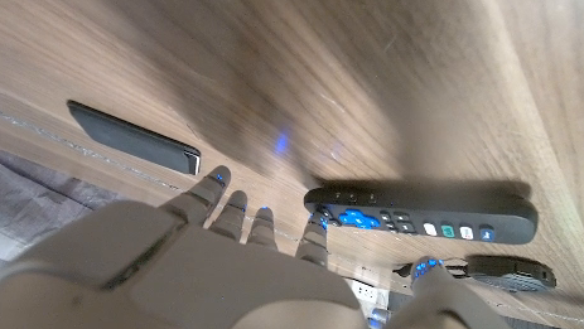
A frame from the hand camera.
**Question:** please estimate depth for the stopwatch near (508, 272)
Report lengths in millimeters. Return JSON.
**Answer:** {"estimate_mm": 245}

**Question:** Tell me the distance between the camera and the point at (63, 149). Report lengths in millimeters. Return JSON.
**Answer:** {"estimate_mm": 336}

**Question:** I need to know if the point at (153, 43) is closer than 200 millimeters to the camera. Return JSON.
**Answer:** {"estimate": true}

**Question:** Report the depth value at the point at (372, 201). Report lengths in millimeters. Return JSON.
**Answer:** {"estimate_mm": 182}

